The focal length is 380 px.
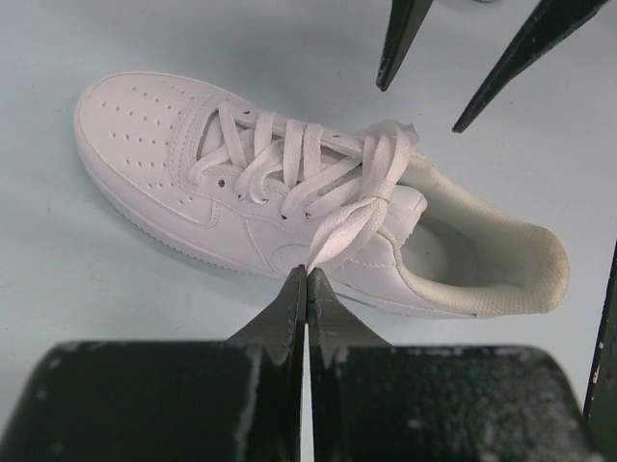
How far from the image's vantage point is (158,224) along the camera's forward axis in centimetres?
22.4

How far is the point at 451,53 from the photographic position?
0.315 meters

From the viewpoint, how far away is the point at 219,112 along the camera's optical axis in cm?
19.4

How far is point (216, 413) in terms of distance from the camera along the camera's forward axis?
0.031 metres

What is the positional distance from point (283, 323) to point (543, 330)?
0.992 ft

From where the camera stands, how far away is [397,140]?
0.173m

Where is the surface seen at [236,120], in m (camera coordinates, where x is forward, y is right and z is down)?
(0.192, -0.038, -0.058)

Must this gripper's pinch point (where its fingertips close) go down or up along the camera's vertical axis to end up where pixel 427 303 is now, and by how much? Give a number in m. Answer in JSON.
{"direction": "down", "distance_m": 0.019}

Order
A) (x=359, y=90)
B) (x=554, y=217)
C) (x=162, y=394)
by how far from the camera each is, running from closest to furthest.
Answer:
1. (x=162, y=394)
2. (x=359, y=90)
3. (x=554, y=217)

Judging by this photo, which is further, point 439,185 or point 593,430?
point 593,430

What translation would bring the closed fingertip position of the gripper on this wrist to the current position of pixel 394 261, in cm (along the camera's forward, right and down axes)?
(2.5, 4.0, -0.5)

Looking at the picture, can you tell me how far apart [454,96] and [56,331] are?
1.111 ft

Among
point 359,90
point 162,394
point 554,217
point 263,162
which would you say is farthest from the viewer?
point 554,217

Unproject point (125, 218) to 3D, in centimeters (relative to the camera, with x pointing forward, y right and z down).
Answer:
(24.9, -12.3, -1.0)

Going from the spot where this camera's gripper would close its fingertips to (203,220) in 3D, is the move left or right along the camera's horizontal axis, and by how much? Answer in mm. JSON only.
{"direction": "left", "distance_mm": 59}

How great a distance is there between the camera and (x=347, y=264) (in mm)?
183

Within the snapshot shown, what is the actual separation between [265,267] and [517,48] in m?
0.162

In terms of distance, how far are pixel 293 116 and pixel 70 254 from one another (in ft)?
0.584

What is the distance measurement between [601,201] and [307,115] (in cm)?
27.5

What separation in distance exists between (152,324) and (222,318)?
0.045 meters

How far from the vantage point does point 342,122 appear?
28.8 cm

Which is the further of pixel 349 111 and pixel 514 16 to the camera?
pixel 514 16

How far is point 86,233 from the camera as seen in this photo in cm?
24.3

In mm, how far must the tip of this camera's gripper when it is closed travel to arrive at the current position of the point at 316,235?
18

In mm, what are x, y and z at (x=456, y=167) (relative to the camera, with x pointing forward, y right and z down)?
(306, 118, -54)

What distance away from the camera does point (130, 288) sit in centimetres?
24.5

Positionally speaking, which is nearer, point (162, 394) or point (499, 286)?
point (162, 394)
